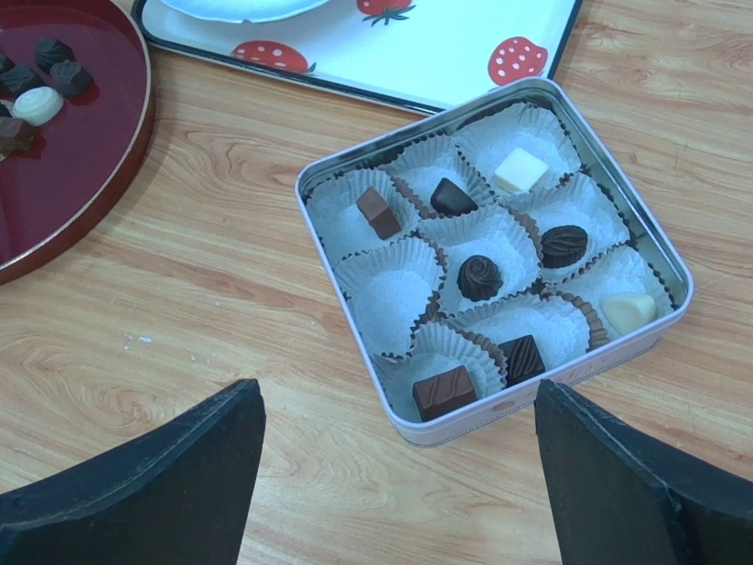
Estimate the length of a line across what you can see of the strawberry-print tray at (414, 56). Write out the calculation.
Physical size ≈ 28.8 cm
Opposite edges: (196, 57), (560, 57)
Size in the image = 560 − 196 = 364 px
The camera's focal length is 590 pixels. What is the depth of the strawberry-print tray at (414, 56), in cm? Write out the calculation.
Distance = focal length × physical size / size in the image = 590 × 28.8 / 364 = 46.7 cm
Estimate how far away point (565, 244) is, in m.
0.372
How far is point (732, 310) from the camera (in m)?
0.370
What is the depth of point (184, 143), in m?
0.456
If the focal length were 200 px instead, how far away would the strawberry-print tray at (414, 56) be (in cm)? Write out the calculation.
Distance = focal length × physical size / size in the image = 200 × 28.8 / 364 = 15.8 cm
